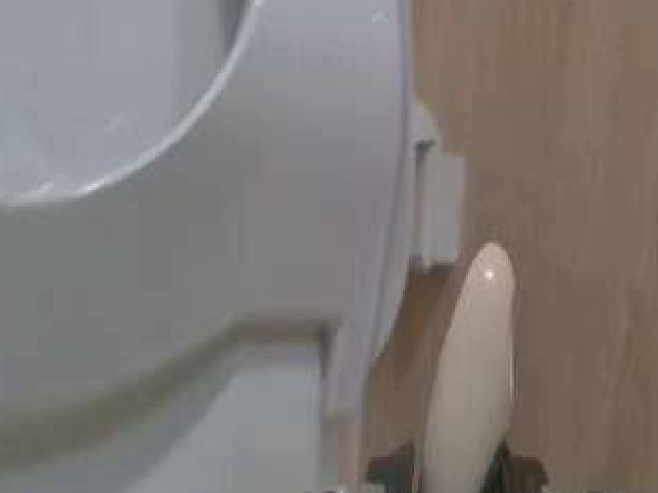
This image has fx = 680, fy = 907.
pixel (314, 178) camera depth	34.7 centimeters
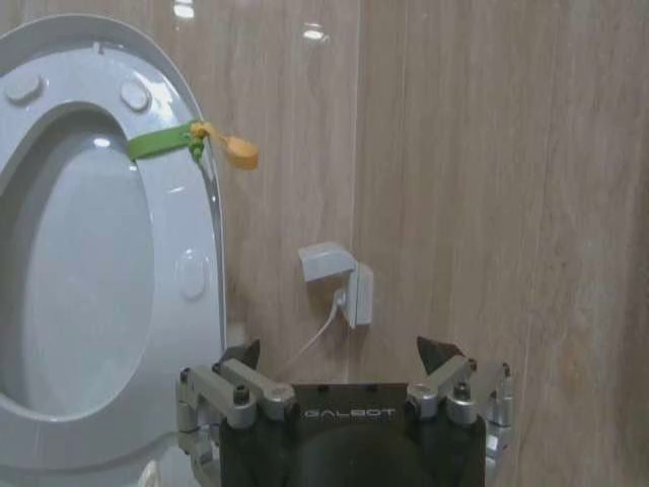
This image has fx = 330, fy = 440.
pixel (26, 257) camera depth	45.4 centimeters
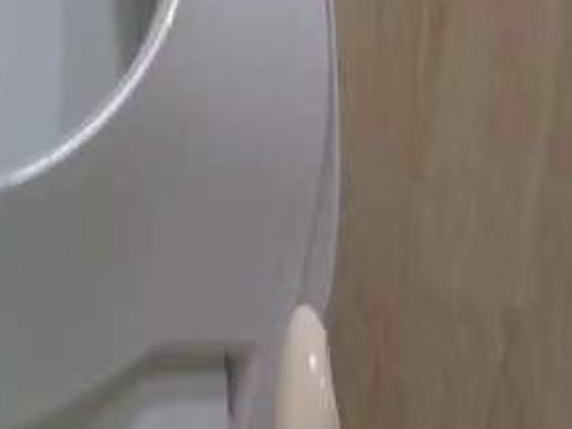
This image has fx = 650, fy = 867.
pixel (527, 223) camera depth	55.4 centimeters
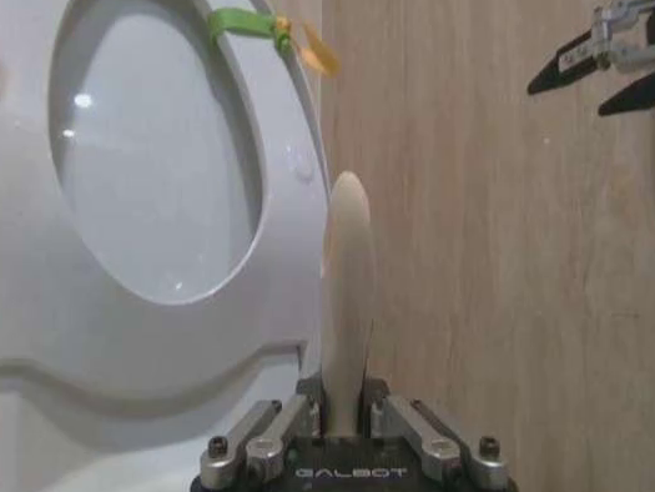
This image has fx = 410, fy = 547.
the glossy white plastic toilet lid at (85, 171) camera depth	41.6 centimeters
